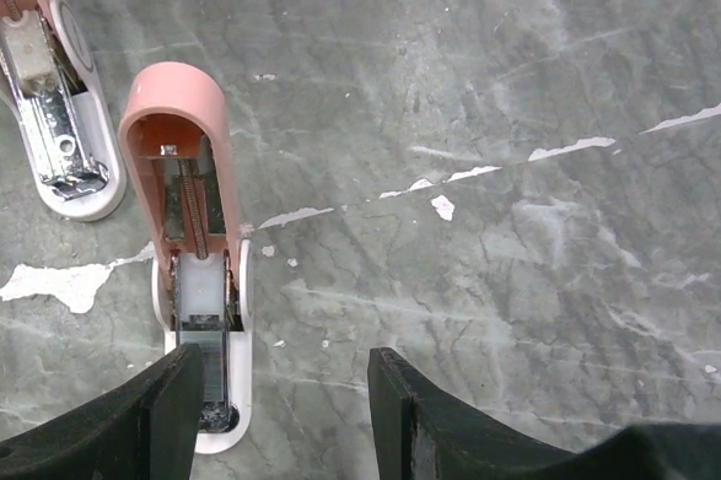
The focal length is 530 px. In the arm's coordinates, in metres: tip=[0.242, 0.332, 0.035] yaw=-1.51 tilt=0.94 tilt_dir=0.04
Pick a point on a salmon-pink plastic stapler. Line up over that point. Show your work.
Salmon-pink plastic stapler: at (175, 135)
Going straight down, the gripper lands at: (286, 354)
Error right in the picture ≈ -0.024 m
Error up in the picture ≈ 0.051 m
Picture right, in the arm's axes = (cos(yaw), sin(yaw)) = (cos(-1.51), sin(-1.51)) = (0.061, -0.998)
Picture up, in the arm's axes = (-sin(yaw), cos(yaw)) = (0.998, 0.061)
Move = error right × picture right + error up × picture up = -0.024 × (0.061, -0.998) + 0.051 × (0.998, 0.061) = (0.049, 0.027) m
Target = tip + move = (0.242, 0.332) + (0.049, 0.027) = (0.291, 0.359) m
Length of the move = √(0.049² + 0.027²) = 0.056 m
Lined up to begin with (within 0.02 m)? 0.056 ≥ 0.02, so no
